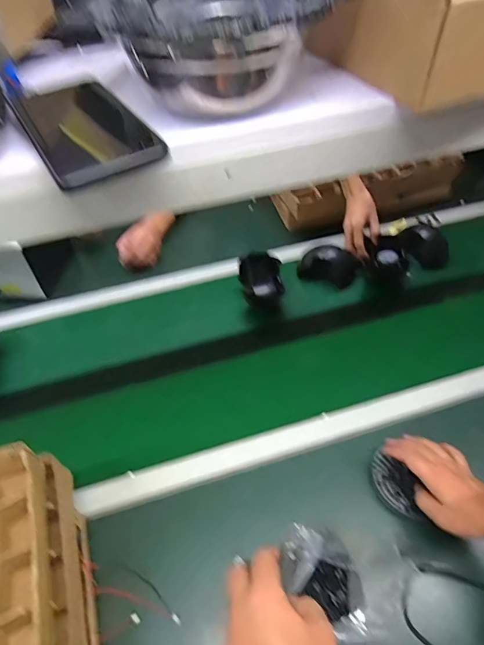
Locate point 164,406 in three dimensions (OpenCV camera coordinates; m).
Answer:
(-0.140, 0.152, 0.735)

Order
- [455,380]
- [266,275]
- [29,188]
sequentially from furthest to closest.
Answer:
[266,275] → [455,380] → [29,188]

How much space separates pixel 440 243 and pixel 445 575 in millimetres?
704

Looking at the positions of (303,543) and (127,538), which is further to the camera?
(127,538)

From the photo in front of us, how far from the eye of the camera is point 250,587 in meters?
0.35

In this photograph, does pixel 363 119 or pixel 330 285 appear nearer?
pixel 363 119

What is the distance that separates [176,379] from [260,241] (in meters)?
0.46

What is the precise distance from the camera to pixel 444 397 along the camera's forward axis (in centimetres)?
68.3

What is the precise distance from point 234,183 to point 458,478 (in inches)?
18.28

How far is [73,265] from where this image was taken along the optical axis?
40.28 inches

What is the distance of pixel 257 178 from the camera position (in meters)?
0.33

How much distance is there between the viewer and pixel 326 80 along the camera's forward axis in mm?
353

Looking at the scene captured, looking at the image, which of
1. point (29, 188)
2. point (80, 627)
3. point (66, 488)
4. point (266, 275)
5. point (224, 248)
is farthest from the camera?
point (224, 248)

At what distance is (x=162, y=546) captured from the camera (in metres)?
0.55

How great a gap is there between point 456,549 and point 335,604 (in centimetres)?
17.0

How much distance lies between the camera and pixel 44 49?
437mm

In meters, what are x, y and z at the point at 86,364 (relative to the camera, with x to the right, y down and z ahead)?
(-0.405, 0.110, 1.062)

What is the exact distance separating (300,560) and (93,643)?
0.27 meters

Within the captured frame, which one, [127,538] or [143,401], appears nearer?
[127,538]

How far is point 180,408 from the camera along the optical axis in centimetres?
73.1

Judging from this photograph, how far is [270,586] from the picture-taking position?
0.34 m

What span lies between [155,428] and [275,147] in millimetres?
550

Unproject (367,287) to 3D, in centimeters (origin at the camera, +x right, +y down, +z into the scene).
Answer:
(26.9, -7.5, 87.2)
